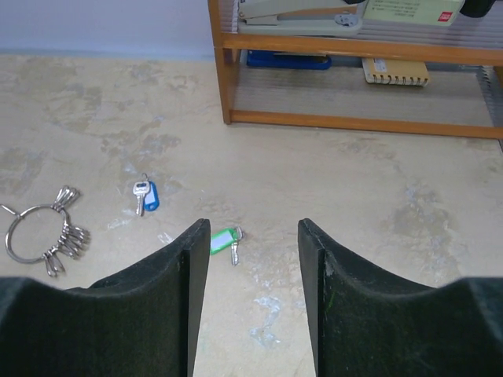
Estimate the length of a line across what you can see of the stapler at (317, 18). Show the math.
True size ≈ 14.6 cm
Edge pixels: (239, 18), (360, 18)
Size in the image = 360 − 239 = 121 px
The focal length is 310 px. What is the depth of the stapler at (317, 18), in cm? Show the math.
Depth = focal length × true size / size in the image = 310 × 14.6 / 121 = 37.4 cm
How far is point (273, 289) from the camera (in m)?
0.384
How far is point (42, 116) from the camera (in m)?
0.518
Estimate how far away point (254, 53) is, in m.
0.552
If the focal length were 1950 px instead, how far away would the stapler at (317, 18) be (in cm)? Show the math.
Depth = focal length × true size / size in the image = 1950 × 14.6 / 121 = 235.3 cm
